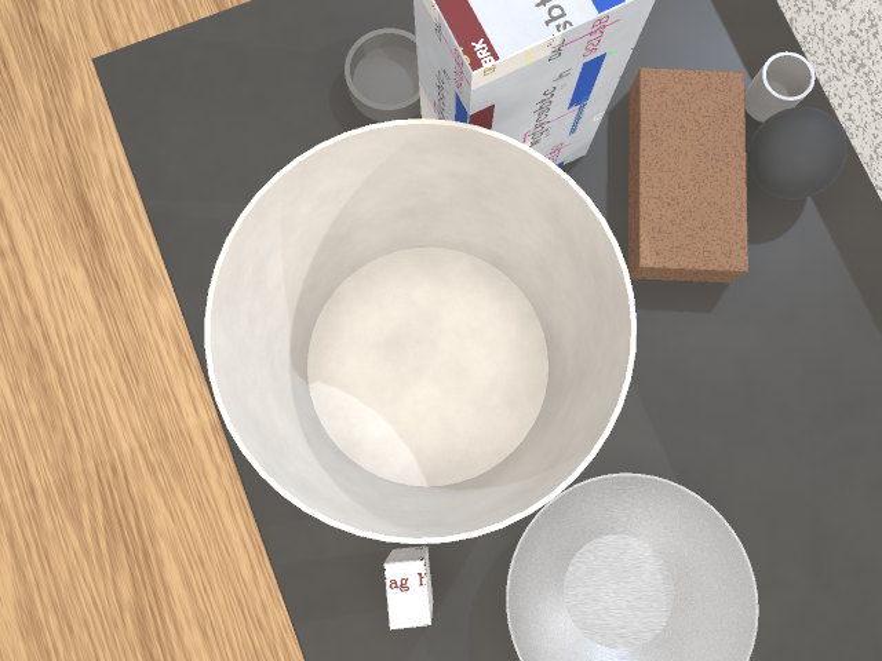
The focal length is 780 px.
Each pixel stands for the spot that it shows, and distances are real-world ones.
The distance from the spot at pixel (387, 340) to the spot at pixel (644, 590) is 252mm.
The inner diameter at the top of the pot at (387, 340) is 217mm.
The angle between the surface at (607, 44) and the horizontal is 90°.
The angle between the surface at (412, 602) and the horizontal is 0°.
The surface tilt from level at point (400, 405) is 0°.
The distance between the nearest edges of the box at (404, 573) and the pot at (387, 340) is 27mm.
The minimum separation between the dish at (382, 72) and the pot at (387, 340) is 96mm.
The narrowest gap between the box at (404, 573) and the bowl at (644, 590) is 48mm.
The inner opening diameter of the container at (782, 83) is 33mm.
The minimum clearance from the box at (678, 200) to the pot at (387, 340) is 67mm.
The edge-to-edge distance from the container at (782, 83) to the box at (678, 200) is 11mm.
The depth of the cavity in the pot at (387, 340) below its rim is 171mm.
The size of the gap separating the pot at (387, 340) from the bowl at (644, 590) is 30mm.
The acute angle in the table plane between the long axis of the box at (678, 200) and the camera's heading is 5°.
